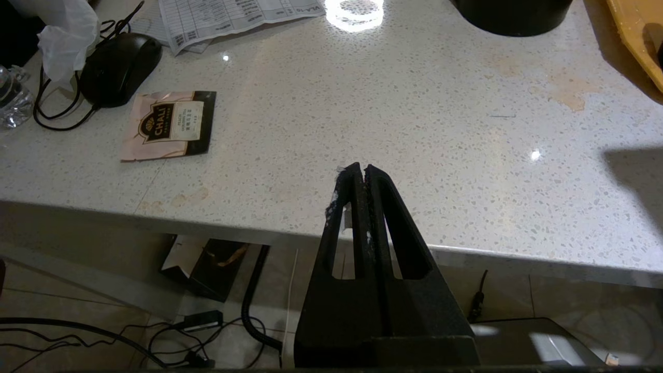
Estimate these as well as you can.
Width across the black mouse seen at <123, 61>, please. (in centimeters)
7.3 cm
Compute the real length of the black mouse seen at <123, 61>. (in centimeters)
11.0 cm
please estimate depth for the black mouse seen at <123, 61>
(in centimeters)
40.9 cm
